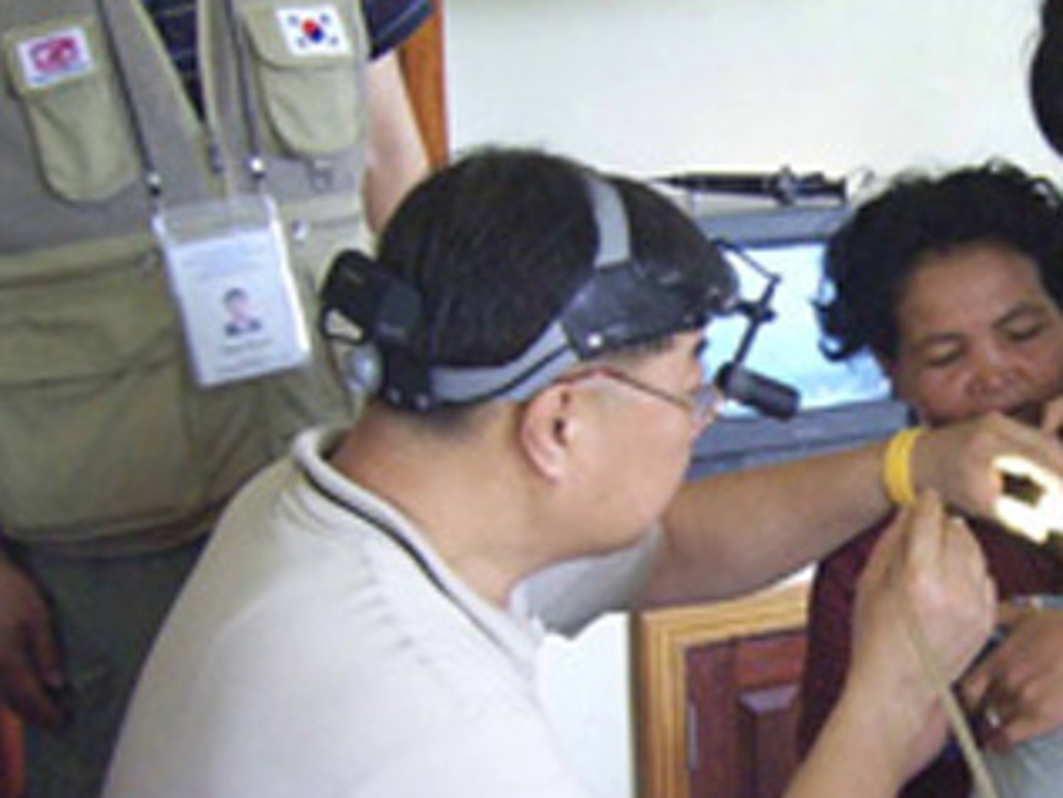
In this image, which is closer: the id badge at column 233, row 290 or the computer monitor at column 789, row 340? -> The id badge, by the look of it.
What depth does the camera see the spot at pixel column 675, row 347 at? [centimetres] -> About 208.7 cm.
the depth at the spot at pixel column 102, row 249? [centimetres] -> Roughly 256.0 cm.
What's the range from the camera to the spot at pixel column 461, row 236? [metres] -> 2.027 m.
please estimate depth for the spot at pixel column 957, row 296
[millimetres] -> 2503 mm, roughly.
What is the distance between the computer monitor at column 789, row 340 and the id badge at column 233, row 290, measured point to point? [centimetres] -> It's about 95.7 cm.
